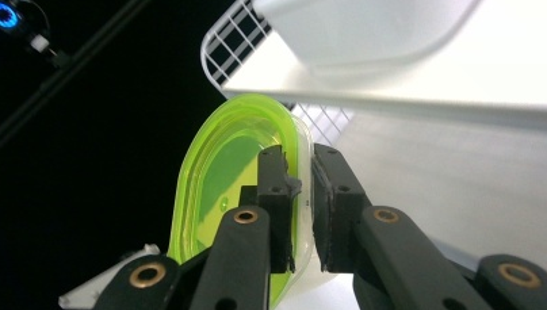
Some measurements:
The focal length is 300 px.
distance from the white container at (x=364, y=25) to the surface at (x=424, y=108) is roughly 5.3 centimetres
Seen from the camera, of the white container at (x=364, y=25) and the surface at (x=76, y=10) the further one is the surface at (x=76, y=10).
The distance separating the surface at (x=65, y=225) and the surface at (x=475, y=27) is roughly 116.8 centimetres.
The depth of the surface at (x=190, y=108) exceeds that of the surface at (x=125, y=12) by 16.0 centimetres.
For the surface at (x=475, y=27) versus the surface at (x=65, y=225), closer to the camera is the surface at (x=475, y=27).
